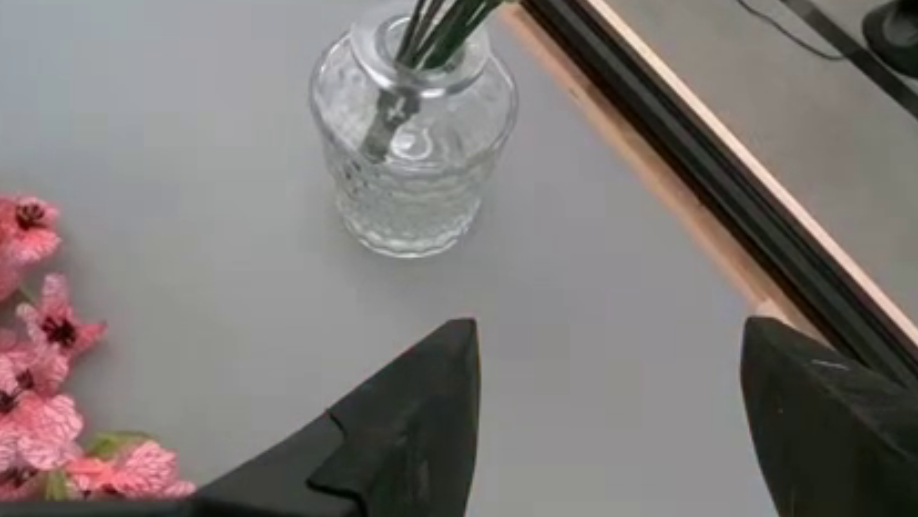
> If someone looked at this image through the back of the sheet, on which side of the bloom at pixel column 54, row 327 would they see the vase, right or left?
Left
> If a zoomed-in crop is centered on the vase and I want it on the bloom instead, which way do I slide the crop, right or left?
Left
